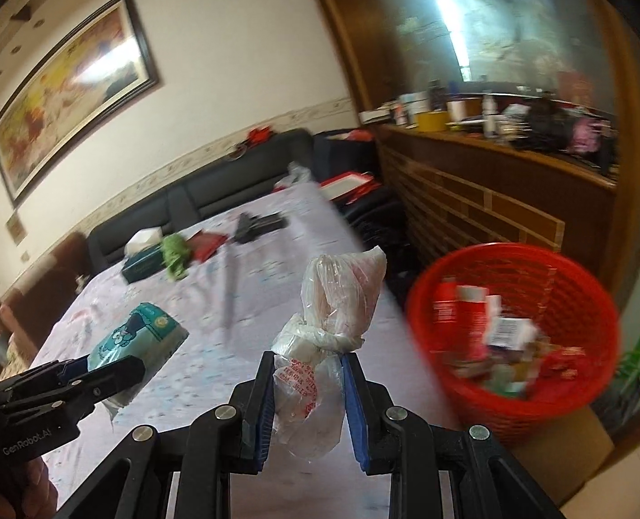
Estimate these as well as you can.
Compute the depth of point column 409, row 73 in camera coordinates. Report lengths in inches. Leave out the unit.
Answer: 36.5
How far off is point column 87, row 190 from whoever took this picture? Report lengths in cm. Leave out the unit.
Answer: 155.3
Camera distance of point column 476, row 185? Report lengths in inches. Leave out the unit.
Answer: 22.6
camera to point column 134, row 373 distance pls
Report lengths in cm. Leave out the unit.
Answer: 12.7
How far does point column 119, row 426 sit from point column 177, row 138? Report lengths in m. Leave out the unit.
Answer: 1.841
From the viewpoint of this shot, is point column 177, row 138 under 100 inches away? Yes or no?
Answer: yes
